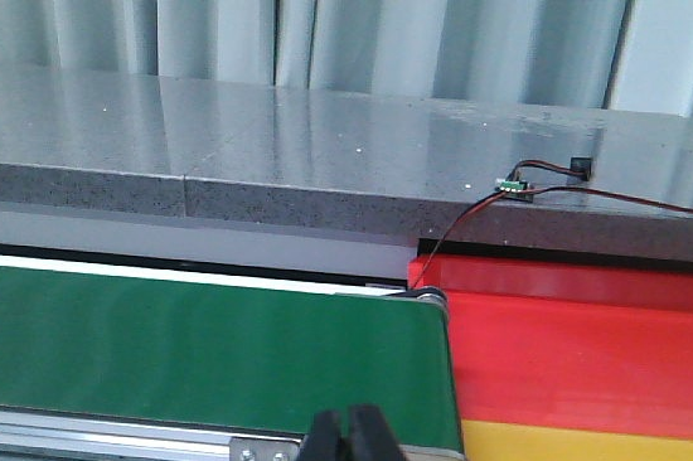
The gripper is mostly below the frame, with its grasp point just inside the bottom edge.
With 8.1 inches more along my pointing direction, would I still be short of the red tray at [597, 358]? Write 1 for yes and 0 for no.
1

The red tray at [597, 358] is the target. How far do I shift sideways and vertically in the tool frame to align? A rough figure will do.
Move 8 inches to the right and 6 inches down.

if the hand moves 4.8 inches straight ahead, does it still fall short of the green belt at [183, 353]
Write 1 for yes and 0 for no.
1

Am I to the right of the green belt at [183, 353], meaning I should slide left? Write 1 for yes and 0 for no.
1

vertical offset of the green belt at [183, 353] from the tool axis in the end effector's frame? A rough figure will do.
It's 3 inches down.

